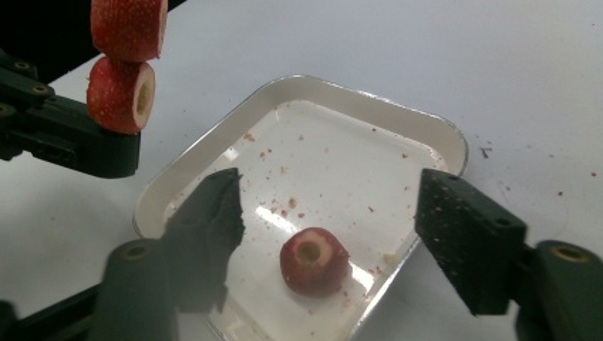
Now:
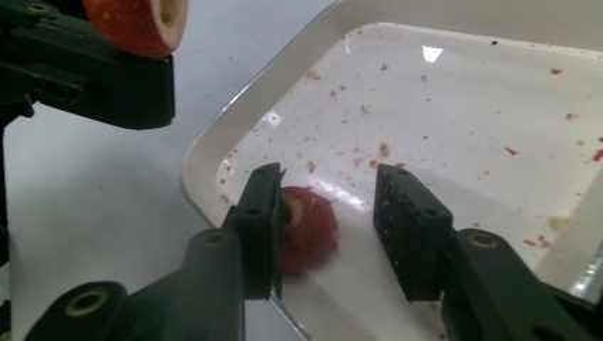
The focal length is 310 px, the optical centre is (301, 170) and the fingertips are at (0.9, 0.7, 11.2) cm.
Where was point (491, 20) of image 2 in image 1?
[372, 114]
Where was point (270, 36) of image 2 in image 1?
[220, 96]
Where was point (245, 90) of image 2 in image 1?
[196, 144]
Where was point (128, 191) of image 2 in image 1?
[81, 222]
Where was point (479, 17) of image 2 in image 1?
[365, 111]
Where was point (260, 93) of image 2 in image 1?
[207, 147]
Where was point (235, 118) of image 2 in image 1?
[184, 167]
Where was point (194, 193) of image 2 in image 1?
[144, 230]
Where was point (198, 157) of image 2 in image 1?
[150, 199]
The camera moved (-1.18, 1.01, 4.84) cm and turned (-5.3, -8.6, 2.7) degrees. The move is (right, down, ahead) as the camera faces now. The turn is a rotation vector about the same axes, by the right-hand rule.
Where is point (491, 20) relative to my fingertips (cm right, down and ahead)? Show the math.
Same point in image 1: (372, 114)
Lens distortion: small
Corrected for the turn = (372, 114) rotated by (5.3, 8.6, -2.7) degrees = (422, 76)
Parallax in x = 422 - 491 = -69 px
Pixels from centre = 422 - 301 = 121 px
Depth = (focal length * move right - pixels from centre * move ahead) / parallax = (310 * (-1.18) - 121 * 4.84) / (-69) = (-365.8 - 585.64) / (-69) = -951.44 / (-69) = 13.8 cm
Right of the camera = (x - centre x) * depth / focal length = (491 - 301) * 13.8 / 310 = 8.5 cm
Down from the camera = (y - centre y) * depth / focal length = (20 - 170) * 13.8 / 310 = -6.7 cm
Offset = (right, down, depth) - fingertips = (8.5, -6.7, 13.8) - (0.9, 0.7, 11.2) = (7.6, -7.4, 2.6) cm
Would the fingertips close on that exact spot? no
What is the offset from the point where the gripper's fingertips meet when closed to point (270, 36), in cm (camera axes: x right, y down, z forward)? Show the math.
Same point in image 1: (220, 96)
Lens distortion: small
Corrected for the turn = (220, 96) rotated by (5.3, 8.6, -2.7) degrees = (263, 70)
Parallax in y = 70 - 36 = 34 px
Pixels from centre = 70 - 170 = -100 px
Depth = (focal length * move down - pixels from centre * move ahead) / parallax = (310 * 1.01 - (-100) * 4.84) / 34 = (313.1 - (-484)) / 34 = 797.1 / 34 = 23.4 cm
Right of the camera = (x - centre x) * depth / focal length = (270 - 301) * 23.4 / 310 = -2.3 cm
Down from the camera = (y - centre y) * depth / focal length = (36 - 170) * 23.4 / 310 = -10.1 cm
Offset = (right, down, depth) - fingertips = (-2.3, -10.1, 23.4) - (0.9, 0.7, 11.2) = (-3.2, -10.8, 12.2) cm
Would the fingertips close on that exact spot? no
